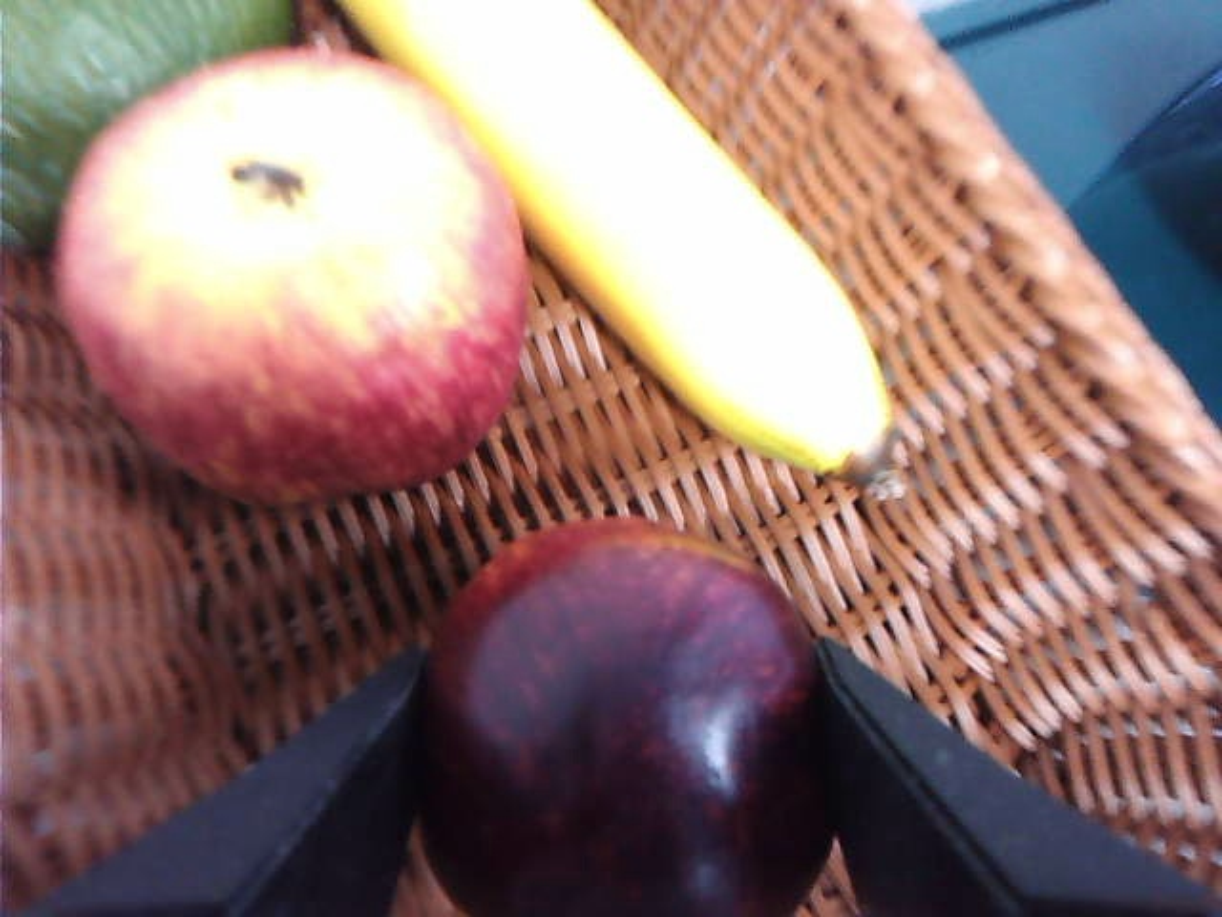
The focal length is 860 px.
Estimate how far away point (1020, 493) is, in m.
0.157
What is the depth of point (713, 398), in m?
0.158
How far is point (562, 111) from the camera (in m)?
0.163
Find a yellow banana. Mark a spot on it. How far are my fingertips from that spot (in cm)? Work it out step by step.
Where the fingertips would meet: pixel (632, 668), depth ≈ 12.3 cm
Yellow banana: pixel (650, 230), depth ≈ 16.0 cm
Ahead = object depth - fingertip depth = 16.0 - 12.3 = 3.7 cm
Right of the fingertips ≈ 0.4 cm
Down from the fingertips ≈ -7.2 cm
Total distance = sqrt(ahead^2 + right^2 + down^2) = sqrt(3.7^2 + 0.4^2 + (-7.2)^2) = 8.1 cm
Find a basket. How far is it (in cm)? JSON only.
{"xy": [993, 383], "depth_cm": 15.7}
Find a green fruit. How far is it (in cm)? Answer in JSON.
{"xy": [96, 65], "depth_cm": 15.0}
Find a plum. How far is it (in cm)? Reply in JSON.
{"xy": [629, 717], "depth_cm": 10.6}
